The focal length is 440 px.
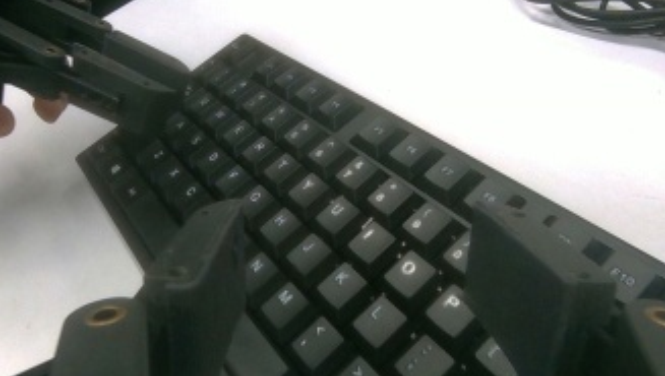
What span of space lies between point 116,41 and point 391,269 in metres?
0.16

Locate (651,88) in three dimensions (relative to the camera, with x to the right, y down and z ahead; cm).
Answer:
(14.4, -4.5, 20.5)

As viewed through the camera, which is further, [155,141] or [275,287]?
[155,141]

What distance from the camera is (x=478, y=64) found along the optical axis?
0.24 m

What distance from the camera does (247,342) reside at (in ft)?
0.49

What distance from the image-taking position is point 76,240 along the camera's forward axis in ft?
0.74

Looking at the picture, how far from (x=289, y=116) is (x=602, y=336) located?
170 millimetres

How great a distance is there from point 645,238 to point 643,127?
57 mm

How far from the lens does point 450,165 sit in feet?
0.57

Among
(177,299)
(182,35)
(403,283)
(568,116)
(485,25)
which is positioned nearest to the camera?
(177,299)

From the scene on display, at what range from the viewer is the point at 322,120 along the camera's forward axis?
0.693 feet

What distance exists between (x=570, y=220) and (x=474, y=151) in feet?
0.21

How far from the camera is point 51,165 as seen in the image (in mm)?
272

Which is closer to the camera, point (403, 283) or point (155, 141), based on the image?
point (403, 283)

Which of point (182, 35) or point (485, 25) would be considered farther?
point (182, 35)

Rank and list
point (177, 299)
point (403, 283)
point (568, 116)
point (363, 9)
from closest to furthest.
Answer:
point (177, 299) < point (403, 283) < point (568, 116) < point (363, 9)

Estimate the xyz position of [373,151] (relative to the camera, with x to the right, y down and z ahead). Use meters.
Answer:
(0.017, -0.015, 0.190)

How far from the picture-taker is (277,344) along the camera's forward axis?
0.15 m

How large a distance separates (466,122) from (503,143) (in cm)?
2.1

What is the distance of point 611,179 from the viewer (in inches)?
7.10

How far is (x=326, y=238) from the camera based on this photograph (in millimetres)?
171

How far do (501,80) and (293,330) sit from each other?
165 millimetres

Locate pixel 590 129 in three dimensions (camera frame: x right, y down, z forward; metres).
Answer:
(0.113, -0.026, 0.198)
